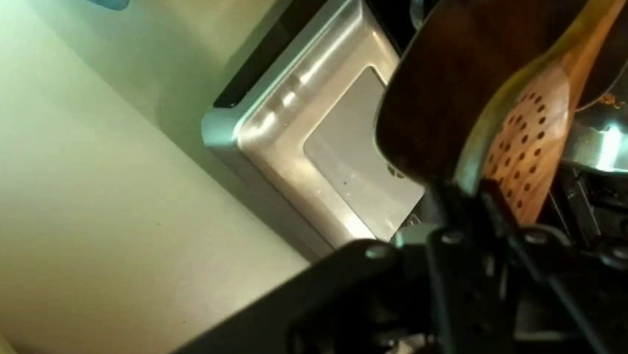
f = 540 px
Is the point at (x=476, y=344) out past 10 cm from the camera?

No

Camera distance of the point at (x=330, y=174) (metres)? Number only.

0.49

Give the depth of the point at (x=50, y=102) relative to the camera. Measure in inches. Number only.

18

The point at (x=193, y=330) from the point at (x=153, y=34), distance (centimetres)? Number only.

30

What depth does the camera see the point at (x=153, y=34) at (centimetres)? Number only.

51

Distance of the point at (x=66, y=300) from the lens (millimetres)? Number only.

493

